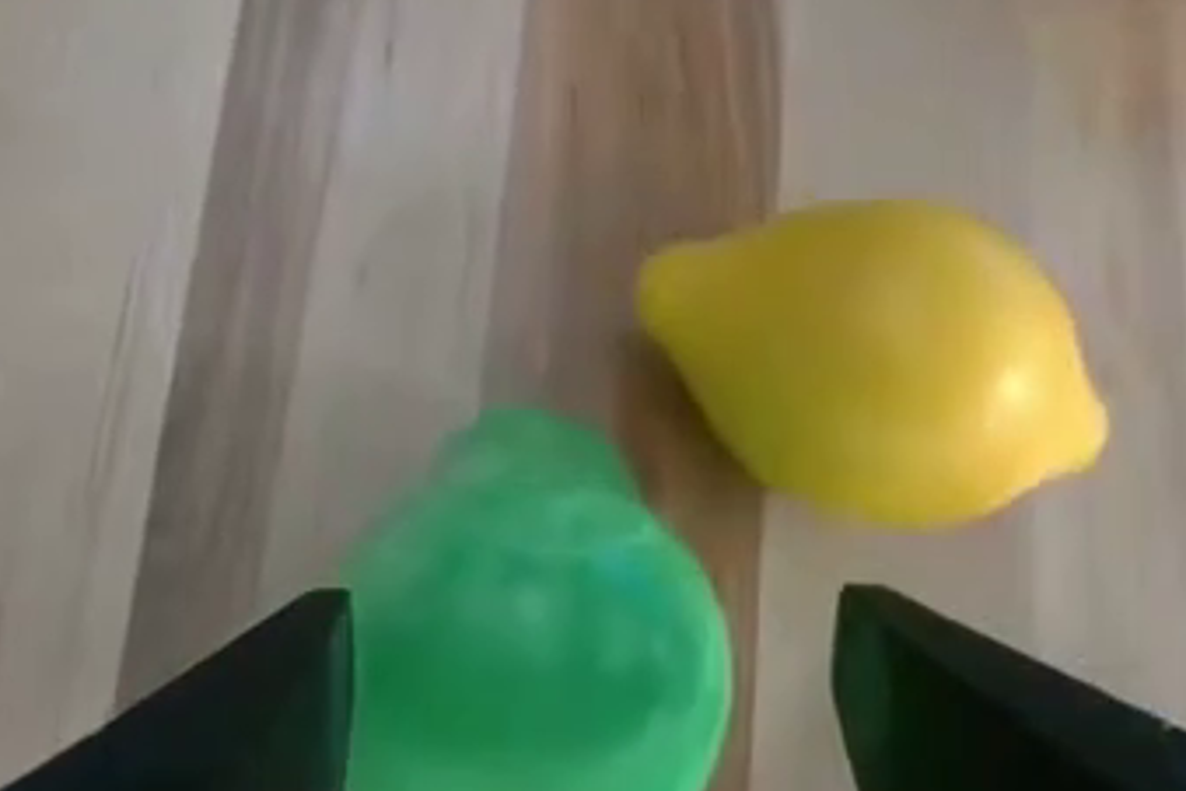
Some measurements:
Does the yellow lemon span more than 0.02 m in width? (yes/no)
Yes.
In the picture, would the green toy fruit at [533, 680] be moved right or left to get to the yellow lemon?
right
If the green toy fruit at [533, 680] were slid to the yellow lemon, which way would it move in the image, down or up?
up
